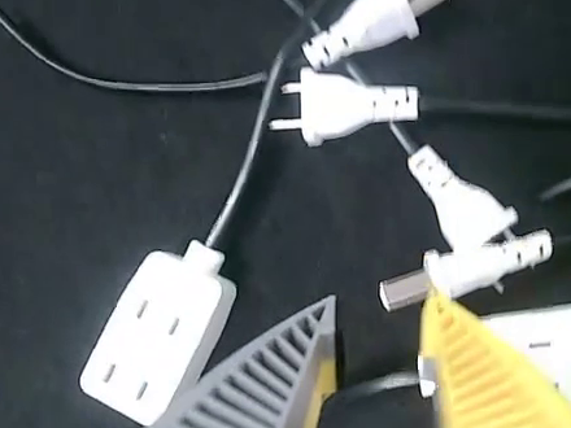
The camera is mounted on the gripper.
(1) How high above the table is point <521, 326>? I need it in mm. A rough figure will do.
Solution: Approximately 19 millimeters
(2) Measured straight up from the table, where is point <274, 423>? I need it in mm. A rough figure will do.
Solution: Approximately 106 millimeters
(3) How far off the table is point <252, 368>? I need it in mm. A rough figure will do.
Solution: Approximately 95 millimeters
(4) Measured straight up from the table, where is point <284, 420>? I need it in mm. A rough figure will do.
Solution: Approximately 106 millimeters
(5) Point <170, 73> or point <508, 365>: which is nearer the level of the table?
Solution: Point <170, 73>
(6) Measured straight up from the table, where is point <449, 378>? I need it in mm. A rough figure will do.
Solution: Approximately 89 millimeters
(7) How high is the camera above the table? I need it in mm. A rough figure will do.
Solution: Approximately 197 millimeters
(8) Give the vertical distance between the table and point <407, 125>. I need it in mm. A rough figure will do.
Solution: Approximately 0 millimeters
